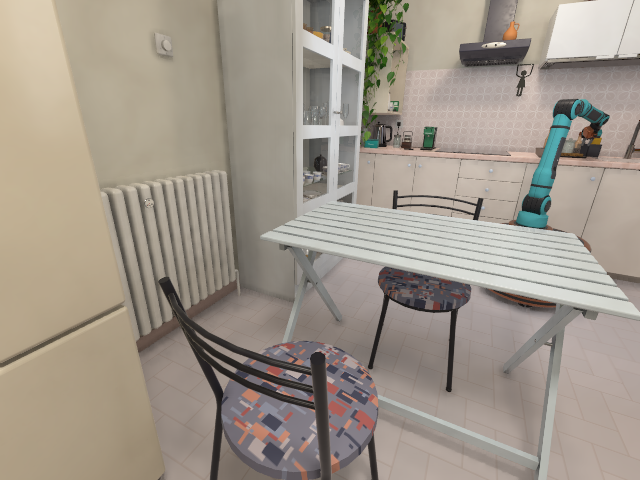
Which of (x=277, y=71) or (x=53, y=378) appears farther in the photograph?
(x=277, y=71)

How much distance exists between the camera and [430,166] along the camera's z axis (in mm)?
2742

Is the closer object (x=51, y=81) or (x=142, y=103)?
(x=51, y=81)

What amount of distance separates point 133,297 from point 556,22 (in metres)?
3.277

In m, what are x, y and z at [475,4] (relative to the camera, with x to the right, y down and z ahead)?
(1.374, -2.081, 2.723)

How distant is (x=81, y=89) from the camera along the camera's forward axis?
116.8 centimetres

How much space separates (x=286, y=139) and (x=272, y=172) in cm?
21.3

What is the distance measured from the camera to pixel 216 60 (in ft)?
5.597

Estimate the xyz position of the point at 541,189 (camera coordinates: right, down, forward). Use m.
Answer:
(1.439, -0.328, 2.002)

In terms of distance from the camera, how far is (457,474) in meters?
1.063

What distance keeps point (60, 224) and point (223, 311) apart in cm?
140.5

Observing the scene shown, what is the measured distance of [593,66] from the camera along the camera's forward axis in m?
2.456

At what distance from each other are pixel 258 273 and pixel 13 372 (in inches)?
59.98

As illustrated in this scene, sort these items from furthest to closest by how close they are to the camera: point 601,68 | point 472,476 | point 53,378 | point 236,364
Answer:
point 601,68 > point 472,476 > point 53,378 > point 236,364

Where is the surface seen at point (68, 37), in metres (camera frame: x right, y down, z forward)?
(-0.902, -0.726, 1.105)

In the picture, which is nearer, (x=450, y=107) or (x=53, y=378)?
(x=53, y=378)

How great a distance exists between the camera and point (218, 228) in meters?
1.772

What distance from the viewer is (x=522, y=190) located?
248.8cm

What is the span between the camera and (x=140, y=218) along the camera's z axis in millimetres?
1329

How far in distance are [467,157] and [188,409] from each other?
2.603m

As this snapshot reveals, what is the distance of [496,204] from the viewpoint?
2602 millimetres

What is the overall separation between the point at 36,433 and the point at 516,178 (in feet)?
9.806

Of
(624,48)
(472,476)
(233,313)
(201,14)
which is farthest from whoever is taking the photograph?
(624,48)
